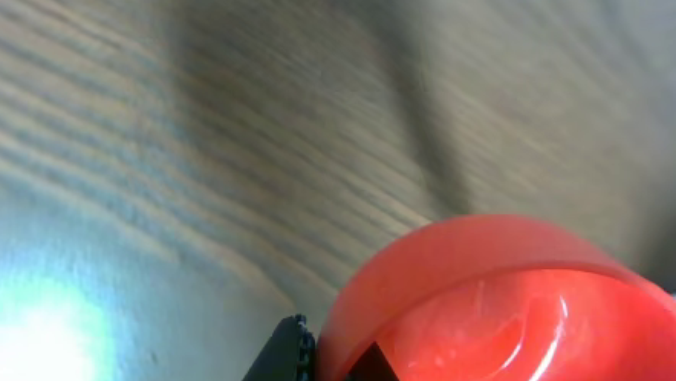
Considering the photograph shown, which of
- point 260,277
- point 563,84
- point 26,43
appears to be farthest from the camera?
point 563,84

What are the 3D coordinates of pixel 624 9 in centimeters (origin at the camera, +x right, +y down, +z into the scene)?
(17.9, -11.3, 30.8)

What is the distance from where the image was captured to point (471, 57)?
27.2cm

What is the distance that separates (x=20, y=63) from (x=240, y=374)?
0.168 meters

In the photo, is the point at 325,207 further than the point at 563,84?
No

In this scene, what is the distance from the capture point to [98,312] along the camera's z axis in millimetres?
215

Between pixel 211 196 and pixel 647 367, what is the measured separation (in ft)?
0.597

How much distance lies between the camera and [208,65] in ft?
0.734

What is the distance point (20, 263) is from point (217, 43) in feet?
0.414

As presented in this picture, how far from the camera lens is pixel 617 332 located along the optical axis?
0.303 ft

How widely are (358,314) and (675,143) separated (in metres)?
0.336

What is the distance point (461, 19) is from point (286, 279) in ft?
0.545

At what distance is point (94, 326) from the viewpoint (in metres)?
0.215

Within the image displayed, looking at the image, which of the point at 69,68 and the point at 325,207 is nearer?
the point at 69,68

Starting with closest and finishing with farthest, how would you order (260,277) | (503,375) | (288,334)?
(288,334), (503,375), (260,277)

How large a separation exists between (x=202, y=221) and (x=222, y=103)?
0.055 m

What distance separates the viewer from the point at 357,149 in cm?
25.2

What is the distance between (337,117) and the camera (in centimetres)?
24.7

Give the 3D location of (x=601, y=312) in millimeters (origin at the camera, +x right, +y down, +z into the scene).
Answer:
(49, 23, 95)

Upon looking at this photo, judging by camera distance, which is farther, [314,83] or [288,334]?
[314,83]

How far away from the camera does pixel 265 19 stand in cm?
23.1

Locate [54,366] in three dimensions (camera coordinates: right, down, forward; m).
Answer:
(-0.121, 0.075, 0.210)

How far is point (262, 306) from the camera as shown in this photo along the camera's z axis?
24.1cm
